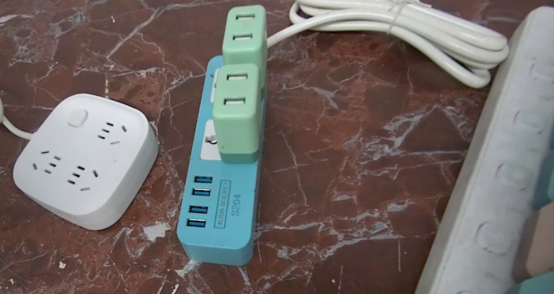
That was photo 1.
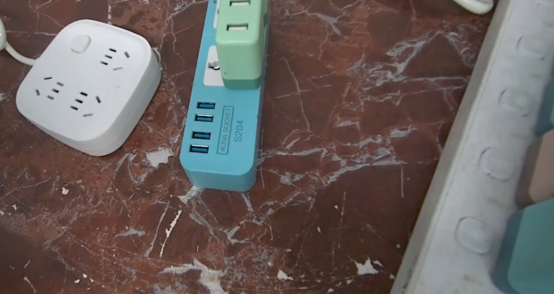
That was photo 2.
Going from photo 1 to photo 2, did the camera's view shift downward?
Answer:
yes
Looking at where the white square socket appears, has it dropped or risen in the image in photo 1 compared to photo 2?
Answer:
dropped
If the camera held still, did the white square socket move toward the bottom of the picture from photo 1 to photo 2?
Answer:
no
